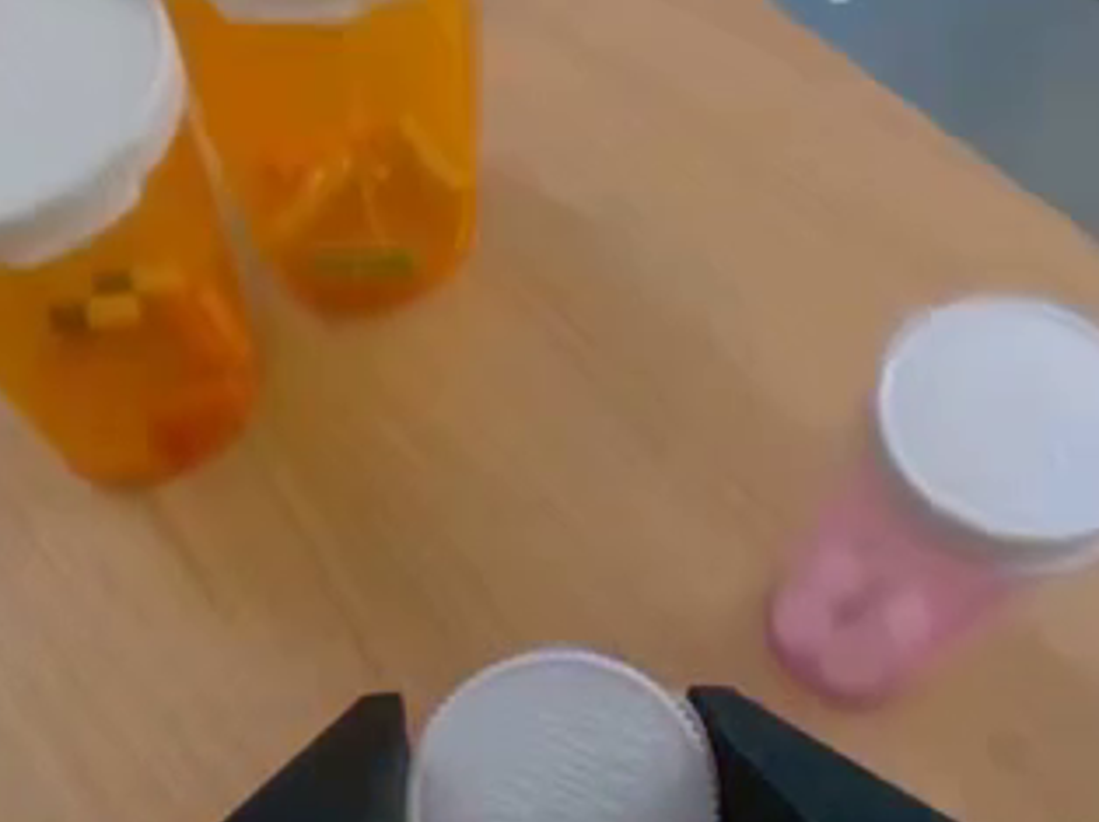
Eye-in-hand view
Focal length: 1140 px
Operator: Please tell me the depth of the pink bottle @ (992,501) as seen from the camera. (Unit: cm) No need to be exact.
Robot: About 10 centimeters
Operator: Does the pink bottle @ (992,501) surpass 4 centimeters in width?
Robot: No
